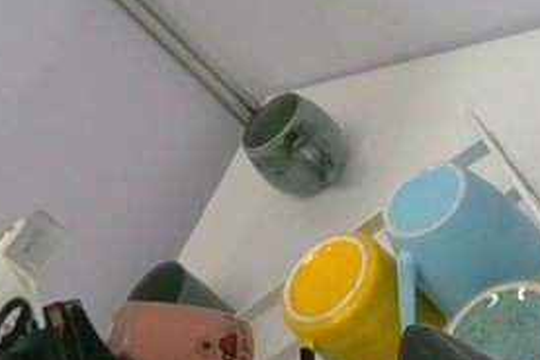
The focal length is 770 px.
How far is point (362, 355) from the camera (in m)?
0.501
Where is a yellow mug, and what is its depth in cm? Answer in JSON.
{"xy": [339, 298], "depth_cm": 49.4}
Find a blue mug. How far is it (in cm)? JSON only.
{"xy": [460, 239], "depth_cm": 44.3}
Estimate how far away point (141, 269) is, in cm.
100.1
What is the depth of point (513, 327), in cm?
38.9
